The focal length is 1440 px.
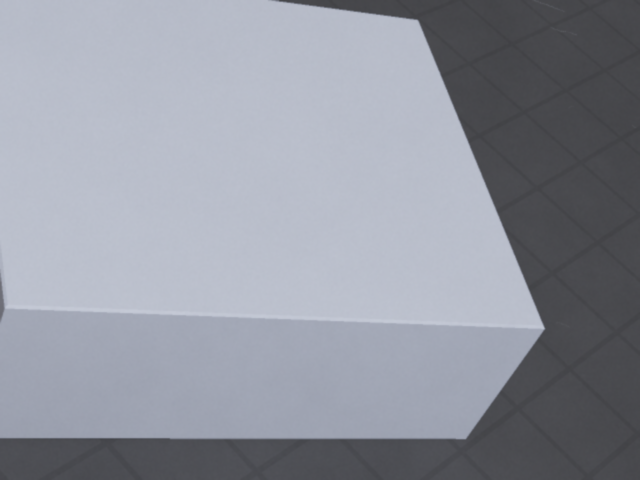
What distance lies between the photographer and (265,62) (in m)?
0.544

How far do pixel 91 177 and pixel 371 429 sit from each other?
0.140 metres

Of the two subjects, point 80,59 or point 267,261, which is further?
point 80,59

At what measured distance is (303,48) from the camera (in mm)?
558

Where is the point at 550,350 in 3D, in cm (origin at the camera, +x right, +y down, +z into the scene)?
(9.5, 4.6, 59.5)

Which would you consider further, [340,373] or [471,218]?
[471,218]

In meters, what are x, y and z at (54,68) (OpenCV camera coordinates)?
(-0.092, -0.060, 0.501)

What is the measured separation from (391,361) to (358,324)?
0.092 ft

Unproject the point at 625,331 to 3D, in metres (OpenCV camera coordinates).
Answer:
(0.131, 0.039, 0.619)

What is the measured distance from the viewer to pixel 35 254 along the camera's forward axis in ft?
1.446

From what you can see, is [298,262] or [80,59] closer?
[298,262]

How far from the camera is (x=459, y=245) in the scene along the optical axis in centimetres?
51.2

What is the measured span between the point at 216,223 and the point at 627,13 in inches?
15.84

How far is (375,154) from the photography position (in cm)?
53.0

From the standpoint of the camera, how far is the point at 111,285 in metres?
0.443

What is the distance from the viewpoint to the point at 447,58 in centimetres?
71.1

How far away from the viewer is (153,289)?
448mm

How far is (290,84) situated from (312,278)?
97mm

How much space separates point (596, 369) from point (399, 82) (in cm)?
14.6

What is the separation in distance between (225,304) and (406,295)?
0.067m

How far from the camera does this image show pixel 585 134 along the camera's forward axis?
70.8 cm
